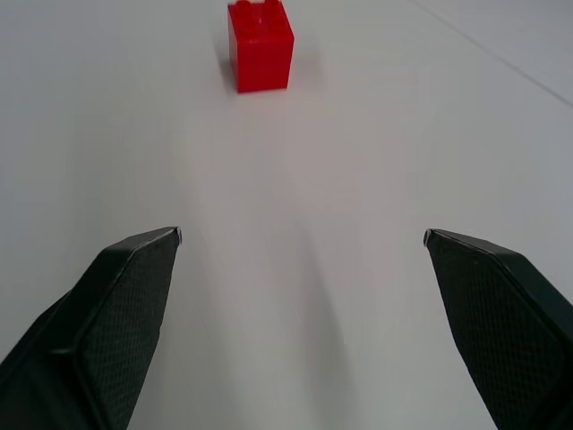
Are the camera and the spot at pixel (240, 325) separated by more than 30 centimetres? Nope.
What's nearer the camera in this picture, the spot at pixel (502, 63) or the spot at pixel (165, 260)? The nearer one is the spot at pixel (165, 260).
i need the depth for the spot at pixel (113, 333)
[centimetres] 6 centimetres or so.
Tell me the distance between the camera and the spot at pixel (333, 307). [centimetres] The camera is 16 centimetres from the spot at pixel (333, 307).
Q: distance between the spot at pixel (333, 307) and the spot at pixel (240, 325), in centimetres? It comes to 4 centimetres.
